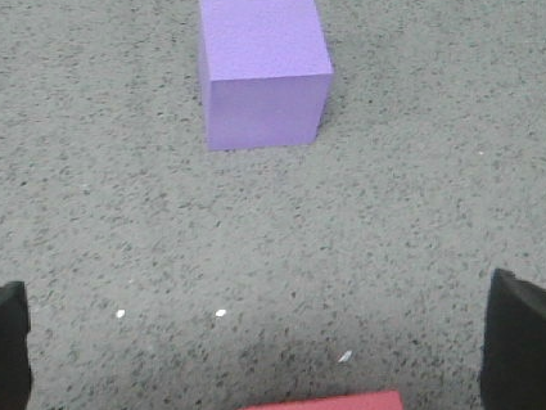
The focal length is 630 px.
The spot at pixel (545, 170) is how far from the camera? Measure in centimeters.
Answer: The depth of the spot at pixel (545, 170) is 36.5 centimeters.
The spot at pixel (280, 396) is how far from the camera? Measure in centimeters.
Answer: The depth of the spot at pixel (280, 396) is 28.7 centimeters.
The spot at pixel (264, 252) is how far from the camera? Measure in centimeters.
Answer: The depth of the spot at pixel (264, 252) is 32.1 centimeters.
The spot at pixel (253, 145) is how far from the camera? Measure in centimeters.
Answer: The depth of the spot at pixel (253, 145) is 34.9 centimeters.
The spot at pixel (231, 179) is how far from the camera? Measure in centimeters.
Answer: The depth of the spot at pixel (231, 179) is 34.0 centimeters.
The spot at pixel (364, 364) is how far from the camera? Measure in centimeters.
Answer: The depth of the spot at pixel (364, 364) is 29.8 centimeters.
